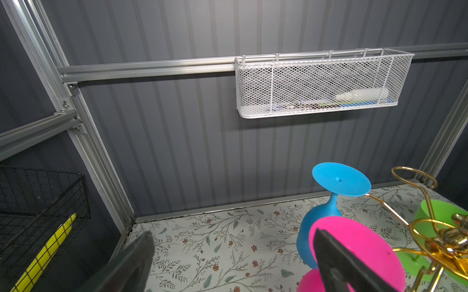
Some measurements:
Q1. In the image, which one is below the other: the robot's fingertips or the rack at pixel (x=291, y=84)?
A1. The robot's fingertips

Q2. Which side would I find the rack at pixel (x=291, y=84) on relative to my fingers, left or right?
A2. Right

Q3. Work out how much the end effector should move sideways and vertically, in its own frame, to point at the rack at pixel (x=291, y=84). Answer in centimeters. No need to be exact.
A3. Right: 13 cm; up: 4 cm

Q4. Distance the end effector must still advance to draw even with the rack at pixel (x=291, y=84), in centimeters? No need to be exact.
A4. 34 cm

